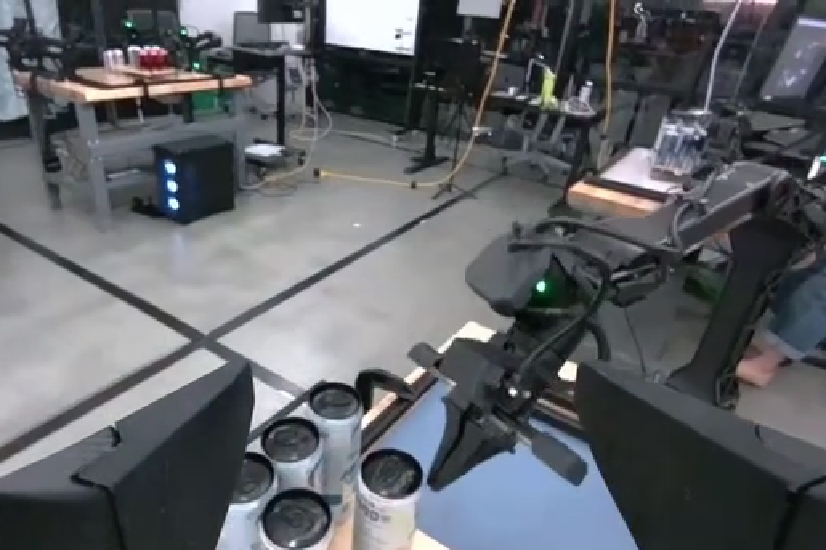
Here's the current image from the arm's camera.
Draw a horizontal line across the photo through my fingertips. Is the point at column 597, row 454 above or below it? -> below
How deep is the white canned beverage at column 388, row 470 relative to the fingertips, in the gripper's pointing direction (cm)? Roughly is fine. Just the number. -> 28
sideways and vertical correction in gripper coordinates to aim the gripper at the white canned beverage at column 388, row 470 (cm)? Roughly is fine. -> 1 right, 25 down
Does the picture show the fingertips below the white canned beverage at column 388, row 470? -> no
